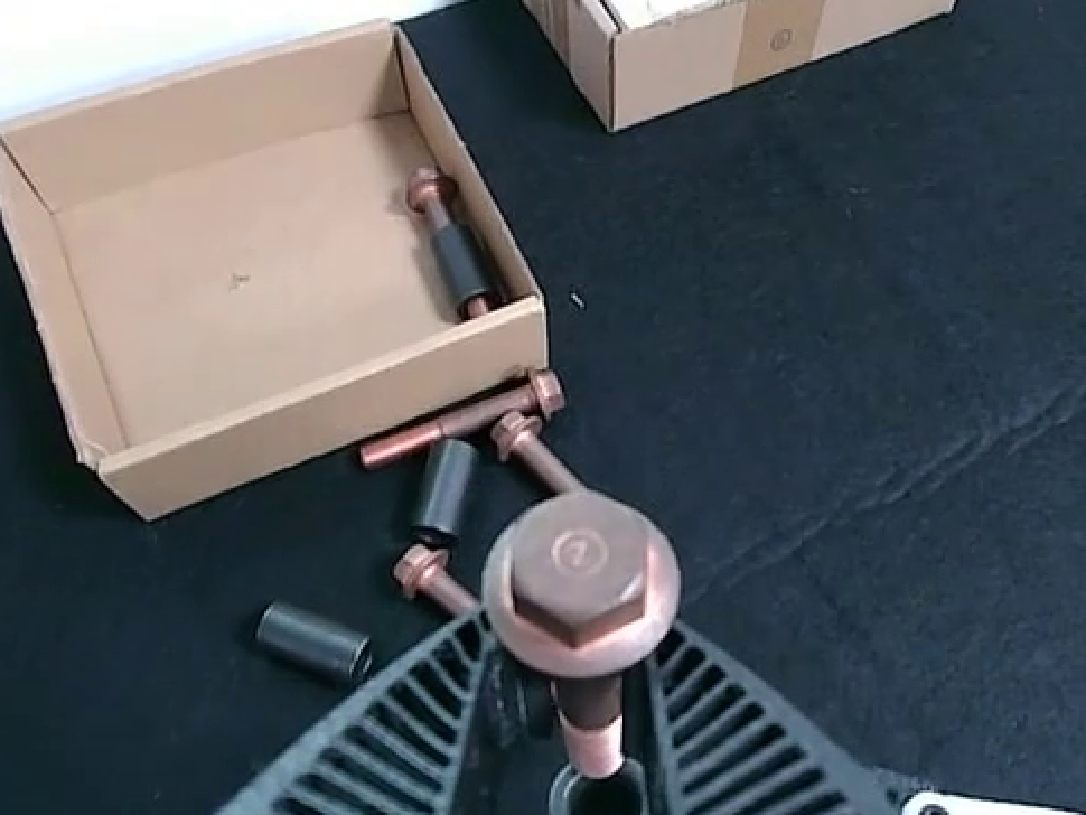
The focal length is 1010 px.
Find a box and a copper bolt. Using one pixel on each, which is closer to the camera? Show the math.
Box: at (325, 422), depth ≈ 34.4 cm
Copper bolt: at (578, 581), depth ≈ 10.7 cm
Depths: 10.7 < 34.4
Closer to the camera: copper bolt
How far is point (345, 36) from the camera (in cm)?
39.3
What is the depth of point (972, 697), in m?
0.337
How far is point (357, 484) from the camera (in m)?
0.359
